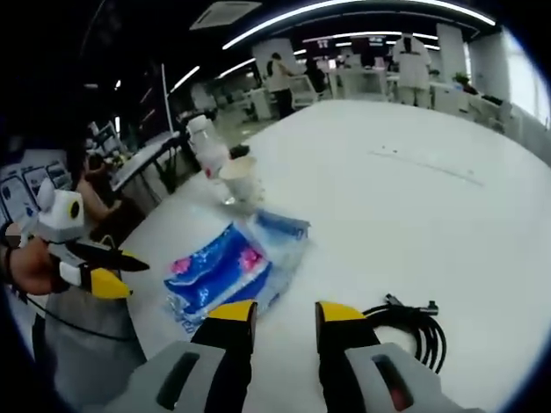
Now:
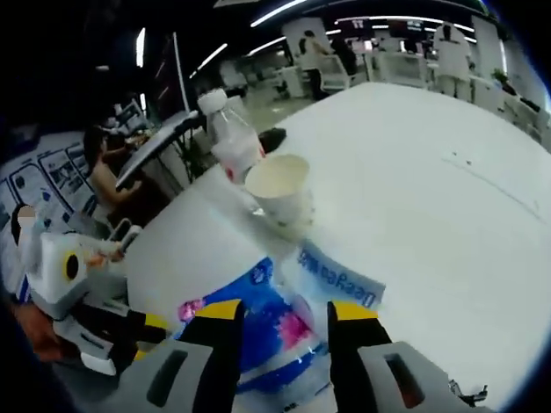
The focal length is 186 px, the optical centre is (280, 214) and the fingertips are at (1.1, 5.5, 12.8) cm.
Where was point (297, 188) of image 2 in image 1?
[249, 171]
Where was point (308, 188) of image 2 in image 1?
[260, 177]
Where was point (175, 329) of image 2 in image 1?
[162, 288]
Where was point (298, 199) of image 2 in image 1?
[250, 180]
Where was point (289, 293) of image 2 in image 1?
[248, 238]
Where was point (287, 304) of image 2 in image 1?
[245, 239]
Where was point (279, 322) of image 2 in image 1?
[241, 255]
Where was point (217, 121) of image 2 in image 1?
[198, 139]
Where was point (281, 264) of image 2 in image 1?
[243, 225]
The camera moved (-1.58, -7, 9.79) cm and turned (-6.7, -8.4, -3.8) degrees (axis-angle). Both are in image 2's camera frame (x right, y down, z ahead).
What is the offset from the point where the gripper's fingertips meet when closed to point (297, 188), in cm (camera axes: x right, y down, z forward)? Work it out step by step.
Same point in image 1: (249, 171)
Lens distortion: small
Corrected for the turn = (249, 171) rotated by (6.7, 8.4, 3.8) degrees = (280, 147)
Parallax in y = 147 - 188 = -41 px
Pixels from centre = 147 - 214 = -67 px
Depth = (focal length · move down - pixels from centre · move ahead) / parallax = (186 · (-7) - (-67) · 9.79) / (-41) = (-1302 - (-655.93)) / (-41) = -646.07 / (-41) = 15.8 cm
Right of the camera = (x - centre x) · depth / focal length = (297 - 280) · 15.8 / 186 = 1.4 cm
Down from the camera = (y - centre y) · depth / focal length = (188 - 214) · 15.8 / 186 = -2.2 cm
From the fingertips = (right, down, depth) - fingertips = (1.4, -2.2, 15.8) - (1.1, 5.5, 12.8) = (0.3, -7.7, 3.0) cm
Between the fingers? no
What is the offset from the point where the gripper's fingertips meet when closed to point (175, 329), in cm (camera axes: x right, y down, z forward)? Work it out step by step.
Same point in image 1: (162, 288)
Lens distortion: too large to triangulate
Estimated depth ≈ 18.2 cm
Right of the camera ≈ -13.9 cm
Down from the camera ≈ 15.2 cm
From the fingertips = (right, down, depth) - fingertips = (-13.9, 15.2, 18.2) - (1.1, 5.5, 12.8) = (-15.0, 9.7, 5.4) cm
Between the fingers? no
